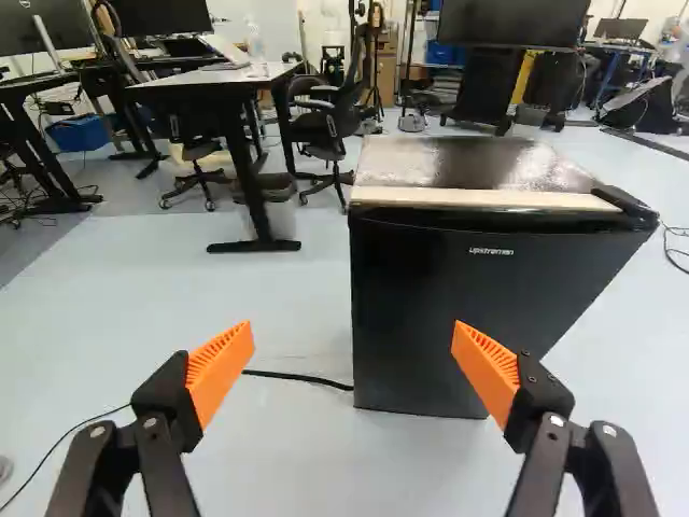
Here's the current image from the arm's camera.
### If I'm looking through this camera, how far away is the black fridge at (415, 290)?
19 inches.

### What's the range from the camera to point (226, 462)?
30 inches.

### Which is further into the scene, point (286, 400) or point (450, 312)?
Point (286, 400).

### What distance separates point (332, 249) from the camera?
61 inches.

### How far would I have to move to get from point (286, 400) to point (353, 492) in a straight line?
14 inches.

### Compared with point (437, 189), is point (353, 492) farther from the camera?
Yep.

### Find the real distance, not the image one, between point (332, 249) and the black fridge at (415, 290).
44 inches.

